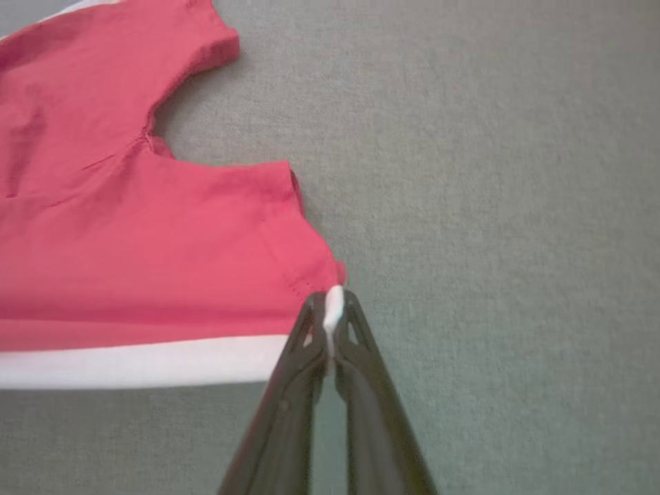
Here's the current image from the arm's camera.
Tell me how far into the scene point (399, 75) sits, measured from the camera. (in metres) 0.239 m.
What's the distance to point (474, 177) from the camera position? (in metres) 0.207 m.
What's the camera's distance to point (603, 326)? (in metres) 0.176 m.
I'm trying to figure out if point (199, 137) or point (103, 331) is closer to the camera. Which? Point (103, 331).
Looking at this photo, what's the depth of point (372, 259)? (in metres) 0.190 m.
